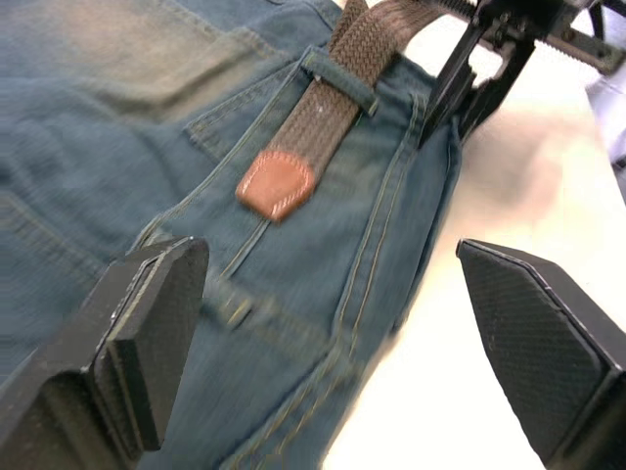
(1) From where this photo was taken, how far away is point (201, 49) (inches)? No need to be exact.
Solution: 11 inches.
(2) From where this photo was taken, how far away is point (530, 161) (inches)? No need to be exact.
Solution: 11 inches.
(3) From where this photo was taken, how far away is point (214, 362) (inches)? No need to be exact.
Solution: 7 inches.
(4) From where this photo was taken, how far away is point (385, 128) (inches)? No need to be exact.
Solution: 10 inches.
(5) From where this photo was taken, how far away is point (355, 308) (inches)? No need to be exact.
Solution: 7 inches.
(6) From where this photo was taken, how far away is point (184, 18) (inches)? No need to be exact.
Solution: 12 inches.
